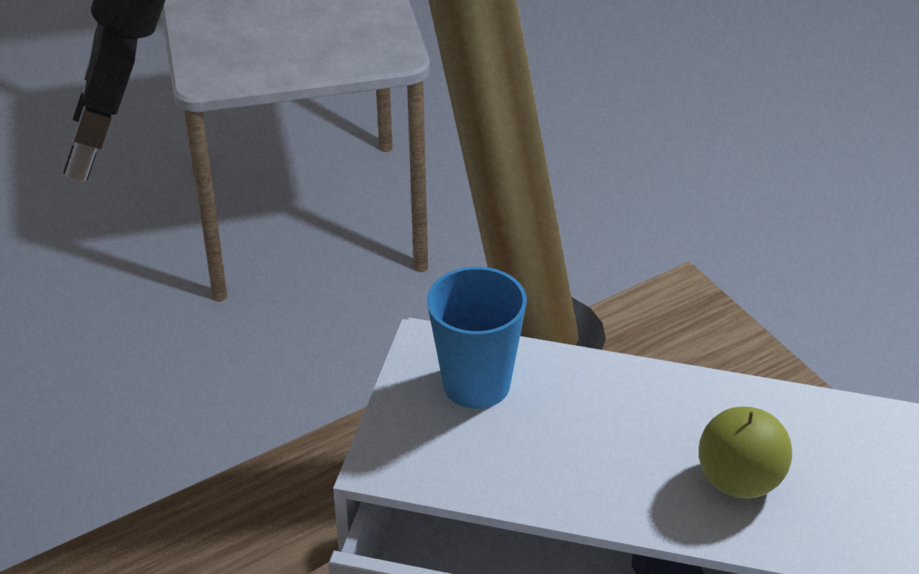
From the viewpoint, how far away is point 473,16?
4.878 feet

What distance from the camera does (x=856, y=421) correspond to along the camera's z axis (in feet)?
4.206

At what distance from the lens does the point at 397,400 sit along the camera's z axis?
1.302m

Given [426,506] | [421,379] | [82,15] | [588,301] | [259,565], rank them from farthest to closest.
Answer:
1. [82,15]
2. [588,301]
3. [259,565]
4. [421,379]
5. [426,506]

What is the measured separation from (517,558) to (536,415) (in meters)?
0.112

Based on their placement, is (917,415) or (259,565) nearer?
(917,415)

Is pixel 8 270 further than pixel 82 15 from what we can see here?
No

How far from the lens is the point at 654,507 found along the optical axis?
1.221 meters

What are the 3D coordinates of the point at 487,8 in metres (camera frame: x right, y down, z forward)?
(0.024, -0.244, 1.486)

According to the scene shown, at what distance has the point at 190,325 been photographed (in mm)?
3088

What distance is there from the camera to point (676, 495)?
1.229 metres

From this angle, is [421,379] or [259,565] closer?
[421,379]

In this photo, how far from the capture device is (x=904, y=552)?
1.188m

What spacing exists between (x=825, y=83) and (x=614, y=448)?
99.48 inches

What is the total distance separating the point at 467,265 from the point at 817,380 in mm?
1308

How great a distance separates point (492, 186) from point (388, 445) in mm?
409

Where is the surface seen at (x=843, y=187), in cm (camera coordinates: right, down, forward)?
(76.5, -19.8, 337.1)

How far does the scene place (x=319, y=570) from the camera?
66.73 inches

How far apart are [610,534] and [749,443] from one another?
117mm

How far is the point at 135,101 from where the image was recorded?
360.7cm

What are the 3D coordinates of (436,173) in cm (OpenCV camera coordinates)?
(-4.6, -22.9, 341.5)

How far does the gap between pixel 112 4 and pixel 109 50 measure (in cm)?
4.8

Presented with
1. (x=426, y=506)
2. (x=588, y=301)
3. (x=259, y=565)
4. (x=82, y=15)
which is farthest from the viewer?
(x=82, y=15)
